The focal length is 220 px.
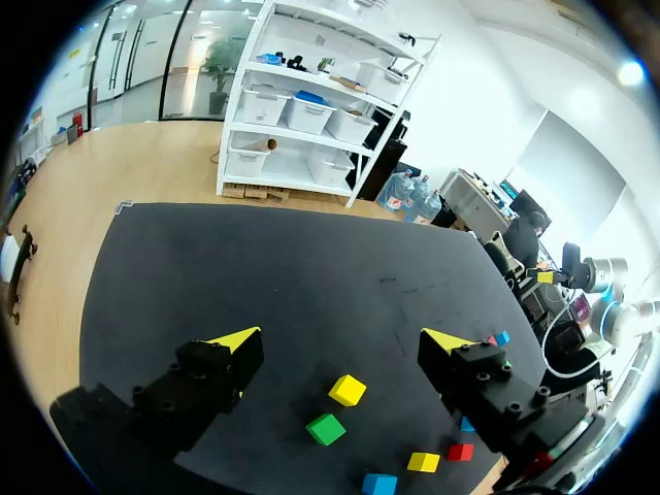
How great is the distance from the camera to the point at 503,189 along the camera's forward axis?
2466 mm

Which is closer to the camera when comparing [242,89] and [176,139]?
[242,89]

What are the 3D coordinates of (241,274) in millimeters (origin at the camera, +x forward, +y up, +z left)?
(296, -34, 145)

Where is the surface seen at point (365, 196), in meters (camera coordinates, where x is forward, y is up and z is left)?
(2.091, 0.549, -0.252)

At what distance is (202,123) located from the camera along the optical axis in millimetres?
2094

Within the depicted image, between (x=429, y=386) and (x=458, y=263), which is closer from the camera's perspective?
(x=429, y=386)

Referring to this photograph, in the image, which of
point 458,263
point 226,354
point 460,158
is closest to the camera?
point 226,354

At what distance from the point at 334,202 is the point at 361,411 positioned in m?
1.797

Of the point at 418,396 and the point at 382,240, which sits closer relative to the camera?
the point at 418,396

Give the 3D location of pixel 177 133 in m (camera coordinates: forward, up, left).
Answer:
(1.752, 1.411, 1.930)

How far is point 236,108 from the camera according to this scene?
110.4cm

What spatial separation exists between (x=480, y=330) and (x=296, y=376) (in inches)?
17.71

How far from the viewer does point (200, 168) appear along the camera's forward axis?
4.972 feet

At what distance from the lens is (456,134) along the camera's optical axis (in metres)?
2.121

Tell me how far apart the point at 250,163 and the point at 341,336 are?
1.404m

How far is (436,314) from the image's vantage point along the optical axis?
0.409 metres

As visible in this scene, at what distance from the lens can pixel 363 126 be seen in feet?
4.520

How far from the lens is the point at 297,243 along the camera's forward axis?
0.384 meters

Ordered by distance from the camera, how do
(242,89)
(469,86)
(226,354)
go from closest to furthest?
(226,354)
(242,89)
(469,86)

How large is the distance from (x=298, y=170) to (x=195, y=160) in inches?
40.37

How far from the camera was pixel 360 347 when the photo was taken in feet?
0.976

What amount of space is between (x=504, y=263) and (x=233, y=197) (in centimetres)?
215.1

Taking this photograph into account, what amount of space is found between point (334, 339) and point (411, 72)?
5.717 ft
